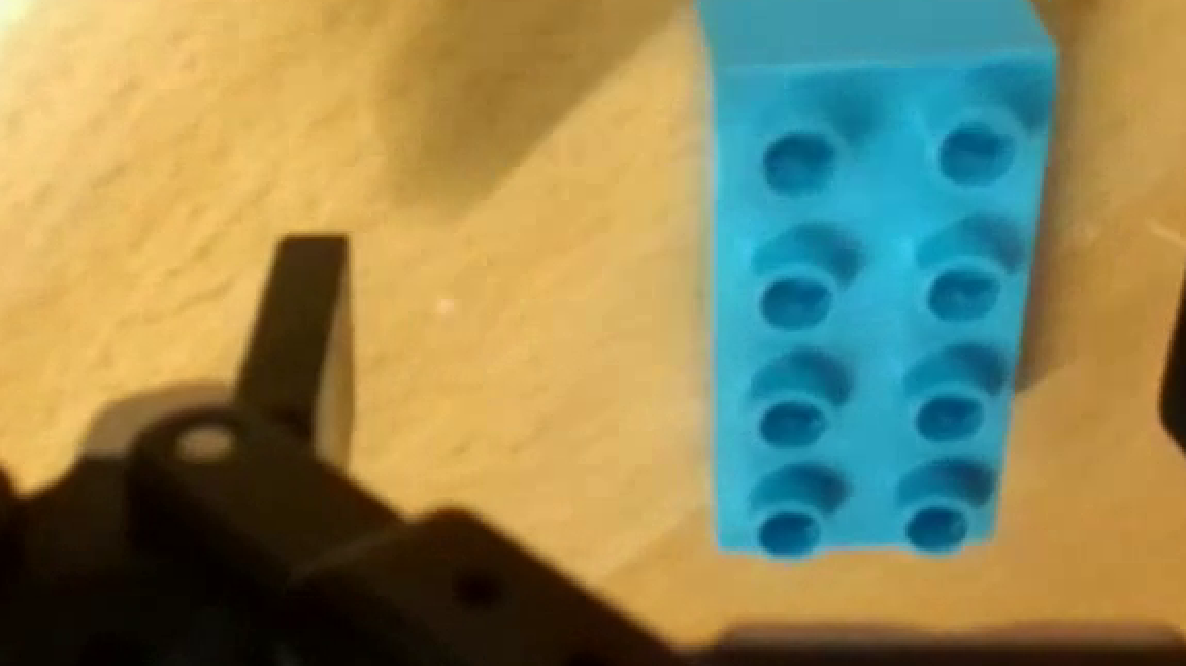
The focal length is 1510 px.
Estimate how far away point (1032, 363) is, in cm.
18.4
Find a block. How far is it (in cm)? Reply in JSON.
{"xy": [881, 300], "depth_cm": 15.3}
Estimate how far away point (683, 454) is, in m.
0.195
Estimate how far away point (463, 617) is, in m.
0.087
